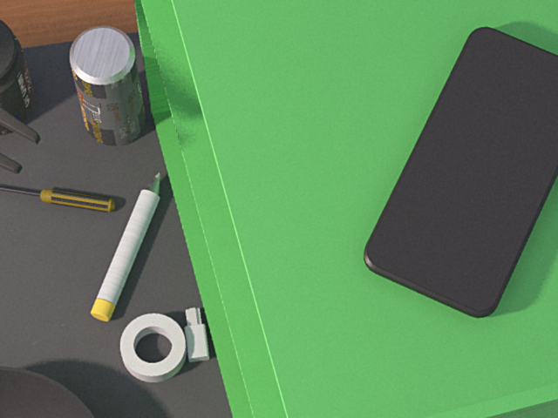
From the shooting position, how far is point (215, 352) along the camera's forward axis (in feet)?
5.086

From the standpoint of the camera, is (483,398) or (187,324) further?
(187,324)

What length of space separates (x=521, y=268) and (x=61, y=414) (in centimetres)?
63.3

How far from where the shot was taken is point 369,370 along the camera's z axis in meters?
0.941

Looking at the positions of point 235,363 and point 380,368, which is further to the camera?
point 235,363

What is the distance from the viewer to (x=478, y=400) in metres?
0.935

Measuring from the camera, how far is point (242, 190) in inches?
38.43

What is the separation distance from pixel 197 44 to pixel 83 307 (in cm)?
59.7

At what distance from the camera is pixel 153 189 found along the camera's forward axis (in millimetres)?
1589

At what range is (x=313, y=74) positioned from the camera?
3.282 ft

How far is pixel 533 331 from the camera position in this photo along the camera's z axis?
3.111 feet

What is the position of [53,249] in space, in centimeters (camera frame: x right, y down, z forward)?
(-19.2, 3.4, 158.5)

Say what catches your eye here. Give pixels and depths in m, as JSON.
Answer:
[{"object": "marker", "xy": [126, 251], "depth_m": 1.566}]

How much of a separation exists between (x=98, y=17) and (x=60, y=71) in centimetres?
77.5

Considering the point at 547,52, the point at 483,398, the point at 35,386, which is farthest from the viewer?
the point at 35,386

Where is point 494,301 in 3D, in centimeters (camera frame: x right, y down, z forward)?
(11.0, 4.7, 94.5)

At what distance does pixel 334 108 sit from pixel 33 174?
0.662m

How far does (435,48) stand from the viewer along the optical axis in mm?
1006
